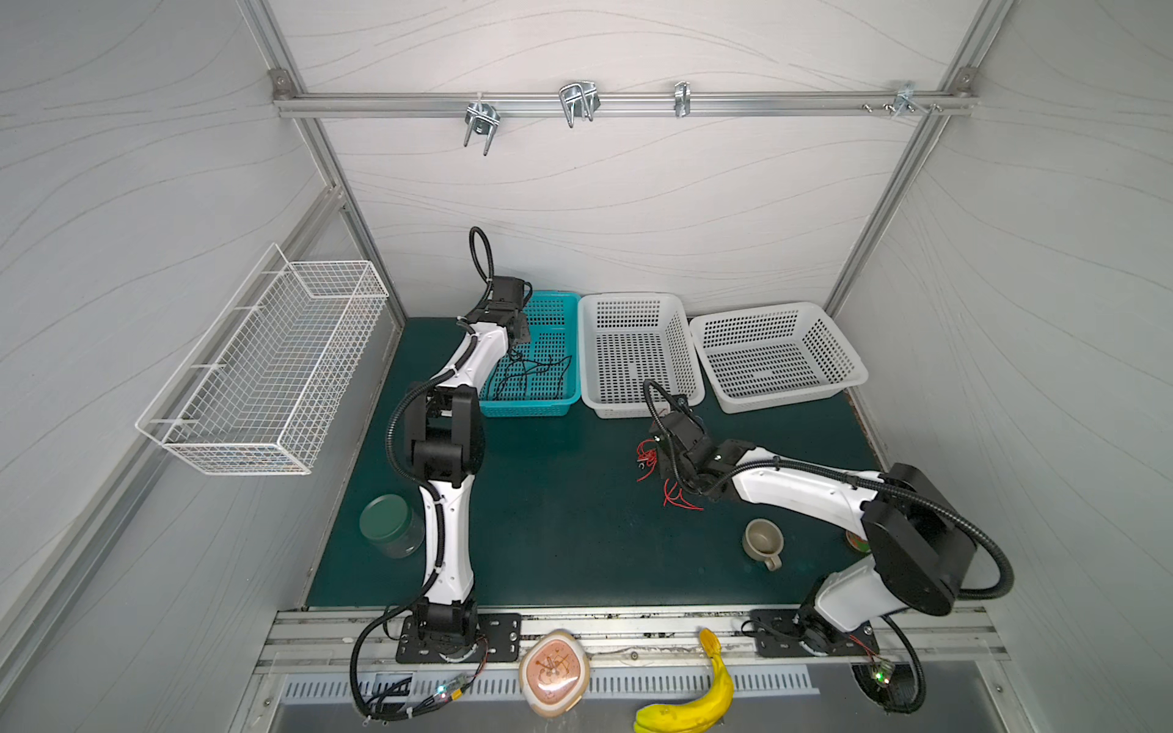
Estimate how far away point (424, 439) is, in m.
0.60
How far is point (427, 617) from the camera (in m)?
0.65
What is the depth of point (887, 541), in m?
0.45
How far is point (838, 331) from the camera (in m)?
1.08
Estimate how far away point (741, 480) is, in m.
0.60
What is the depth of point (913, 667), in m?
0.72
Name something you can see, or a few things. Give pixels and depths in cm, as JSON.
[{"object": "olive ceramic cup", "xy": [763, 539], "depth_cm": 85.5}, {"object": "round wooden toy face", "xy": [555, 659], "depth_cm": 70.8}]
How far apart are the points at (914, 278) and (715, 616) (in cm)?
79.4
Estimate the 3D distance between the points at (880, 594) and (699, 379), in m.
0.53
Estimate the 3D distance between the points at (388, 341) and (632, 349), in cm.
74.3
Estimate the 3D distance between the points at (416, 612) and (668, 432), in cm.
45.4
